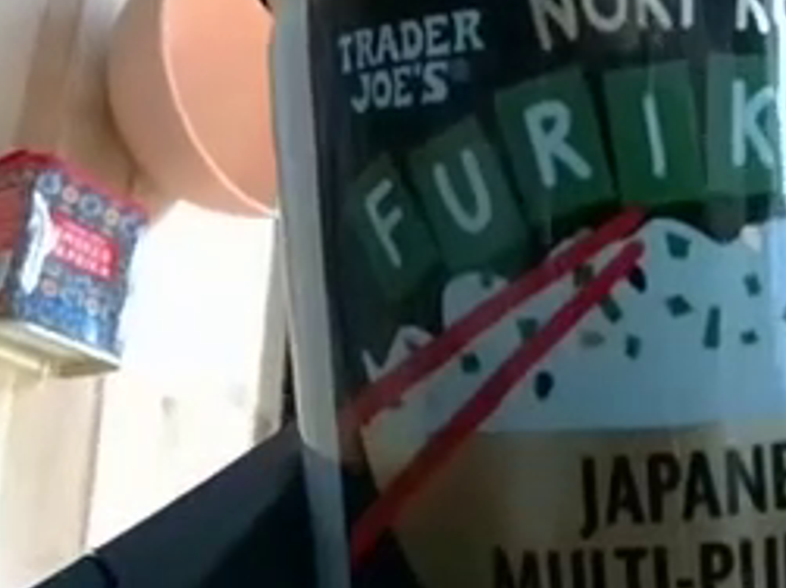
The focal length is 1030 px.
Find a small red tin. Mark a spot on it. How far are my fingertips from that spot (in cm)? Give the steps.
Where the fingertips would meet: pixel (645, 472), depth ≈ 10.9 cm
Small red tin: pixel (45, 254), depth ≈ 42.7 cm
Ahead = object depth − fingertip depth = 42.7 − 10.9 = 31.8 cm
Right of the fingertips ≈ -22.0 cm
Down from the fingertips ≈ -3.7 cm
Straight-line distance = √(ahead² + right² + down²) = √(31.8² + (-22.0)² + (-3.7)²) = 38.8 cm
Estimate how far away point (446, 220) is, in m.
0.074
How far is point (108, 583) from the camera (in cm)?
7.0
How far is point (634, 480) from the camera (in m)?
0.072
